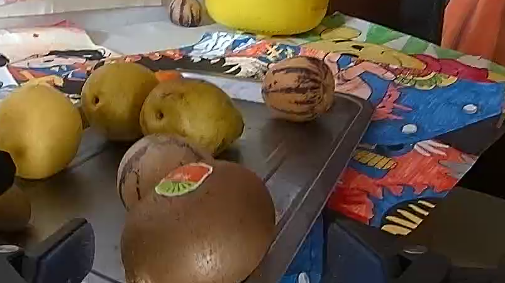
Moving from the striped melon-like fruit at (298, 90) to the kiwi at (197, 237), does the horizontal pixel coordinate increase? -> No
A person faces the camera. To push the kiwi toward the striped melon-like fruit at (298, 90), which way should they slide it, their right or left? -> Left
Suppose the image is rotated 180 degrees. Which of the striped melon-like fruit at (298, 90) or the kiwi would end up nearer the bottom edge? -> The striped melon-like fruit
